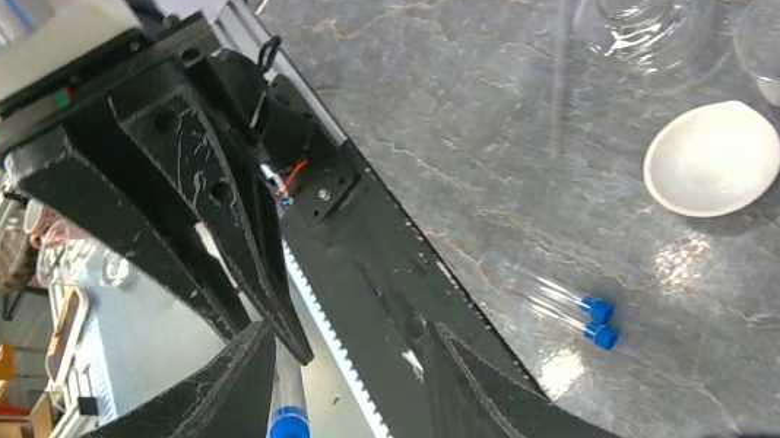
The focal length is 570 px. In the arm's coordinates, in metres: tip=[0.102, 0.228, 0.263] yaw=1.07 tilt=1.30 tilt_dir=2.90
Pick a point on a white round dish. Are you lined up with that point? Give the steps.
White round dish: pixel (715, 159)
Going straight down, the gripper lands at: (645, 392)
Offset right in the picture ~ 0.062 m
Offset up in the picture ~ 0.120 m
Picture right, in the arm's axes = (cos(yaw), sin(yaw)) = (cos(1.07), sin(1.07)) = (0.480, 0.877)
Picture up, in the arm's axes = (-sin(yaw), cos(yaw)) = (-0.877, 0.480)
Move = offset right * picture right + offset up * picture up = 0.062 * (0.480, 0.877) + 0.120 * (-0.877, 0.480) = (-0.075, 0.112) m
Target = tip + move = (0.102, 0.228) + (-0.075, 0.112) = (0.027, 0.340) m
Length of the move = sqrt((-0.075)**2 + 0.112**2) = 0.135 m
Lined up (within 0.02 m)? 0.135 >= 0.02, so no
